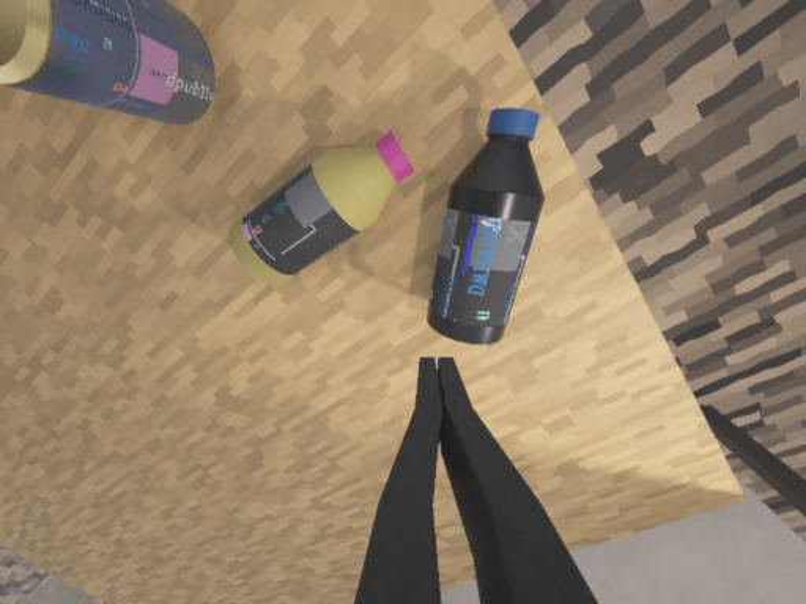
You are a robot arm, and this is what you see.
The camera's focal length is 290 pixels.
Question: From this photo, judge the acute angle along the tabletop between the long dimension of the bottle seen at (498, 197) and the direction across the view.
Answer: 83°

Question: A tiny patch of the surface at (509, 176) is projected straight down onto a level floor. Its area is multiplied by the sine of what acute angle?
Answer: 57°

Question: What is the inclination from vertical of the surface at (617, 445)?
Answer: 90°

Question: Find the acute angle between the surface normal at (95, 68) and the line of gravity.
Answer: 90°

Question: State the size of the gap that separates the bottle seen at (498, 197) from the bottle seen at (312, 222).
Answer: 2.7 cm

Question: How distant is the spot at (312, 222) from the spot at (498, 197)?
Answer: 12.0 cm

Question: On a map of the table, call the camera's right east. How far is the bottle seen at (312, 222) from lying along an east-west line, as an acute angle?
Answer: 32°

